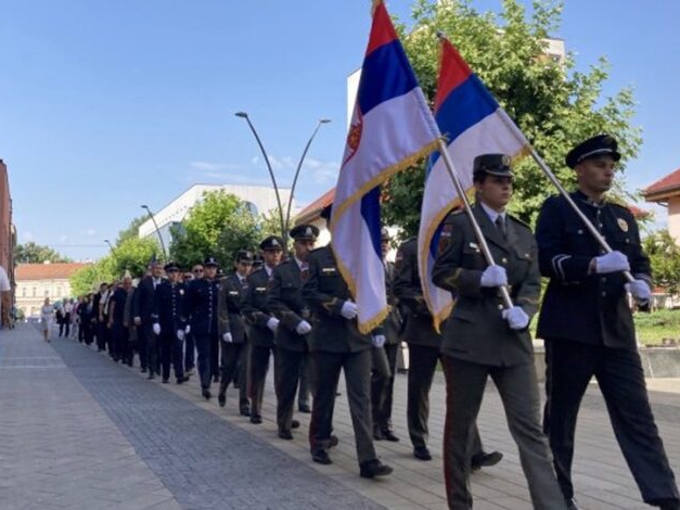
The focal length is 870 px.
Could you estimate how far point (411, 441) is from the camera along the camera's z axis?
25.0ft

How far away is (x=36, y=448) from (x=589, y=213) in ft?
17.6

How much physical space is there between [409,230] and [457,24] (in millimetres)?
6320

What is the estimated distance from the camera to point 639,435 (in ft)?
16.6

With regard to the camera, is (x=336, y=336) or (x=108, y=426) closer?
(x=336, y=336)

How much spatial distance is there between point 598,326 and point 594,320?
40 mm

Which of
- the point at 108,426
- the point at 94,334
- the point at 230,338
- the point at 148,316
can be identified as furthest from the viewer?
the point at 94,334

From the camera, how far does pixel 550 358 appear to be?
5384 mm

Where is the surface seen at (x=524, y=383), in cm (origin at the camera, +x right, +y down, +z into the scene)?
(102, 71, 478)

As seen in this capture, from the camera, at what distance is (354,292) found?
21.5 ft

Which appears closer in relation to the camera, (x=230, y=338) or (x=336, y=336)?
(x=336, y=336)

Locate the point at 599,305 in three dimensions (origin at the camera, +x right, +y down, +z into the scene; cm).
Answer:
(152, 30, 509)

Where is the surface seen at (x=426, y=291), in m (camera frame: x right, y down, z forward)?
(0.63, 0.26, 6.31)

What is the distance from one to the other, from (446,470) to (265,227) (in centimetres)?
4644

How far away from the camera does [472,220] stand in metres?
4.86

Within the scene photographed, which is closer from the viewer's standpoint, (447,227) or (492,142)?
(447,227)

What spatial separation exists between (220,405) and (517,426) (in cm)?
725

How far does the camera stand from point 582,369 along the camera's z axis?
5.21 metres

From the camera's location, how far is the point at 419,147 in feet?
20.0

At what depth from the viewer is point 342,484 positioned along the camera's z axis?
20.6 ft

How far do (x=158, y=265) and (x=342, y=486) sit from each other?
36.2 feet

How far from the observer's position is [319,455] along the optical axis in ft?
23.4

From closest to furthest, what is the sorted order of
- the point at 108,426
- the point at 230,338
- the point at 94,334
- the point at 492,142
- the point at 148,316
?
the point at 492,142
the point at 108,426
the point at 230,338
the point at 148,316
the point at 94,334
